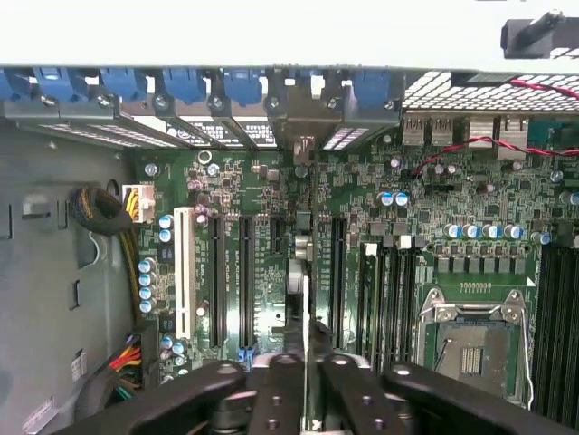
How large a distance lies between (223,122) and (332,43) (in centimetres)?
6.6

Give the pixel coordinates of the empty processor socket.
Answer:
(470, 341)

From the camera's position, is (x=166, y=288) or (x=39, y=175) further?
(x=166, y=288)

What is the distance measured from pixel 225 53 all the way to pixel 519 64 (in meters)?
0.071

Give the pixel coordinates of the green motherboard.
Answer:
[470, 217]

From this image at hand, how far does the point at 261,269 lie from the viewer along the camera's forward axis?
0.794ft

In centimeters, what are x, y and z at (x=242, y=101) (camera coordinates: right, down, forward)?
(-1.5, -4.1, 12.0)

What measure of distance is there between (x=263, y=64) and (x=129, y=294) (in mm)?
209

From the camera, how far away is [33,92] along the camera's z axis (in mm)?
124

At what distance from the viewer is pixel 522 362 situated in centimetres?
24.6

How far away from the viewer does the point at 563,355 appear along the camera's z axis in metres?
0.245

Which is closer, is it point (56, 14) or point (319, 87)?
point (56, 14)

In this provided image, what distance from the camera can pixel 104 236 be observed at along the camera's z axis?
205mm

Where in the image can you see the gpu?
(306,307)

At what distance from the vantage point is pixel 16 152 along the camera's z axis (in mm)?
144

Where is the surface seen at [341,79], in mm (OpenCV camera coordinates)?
(18, -49, 123)

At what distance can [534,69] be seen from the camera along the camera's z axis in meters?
0.086

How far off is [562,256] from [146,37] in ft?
0.905

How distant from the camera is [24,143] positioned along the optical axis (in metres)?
0.148
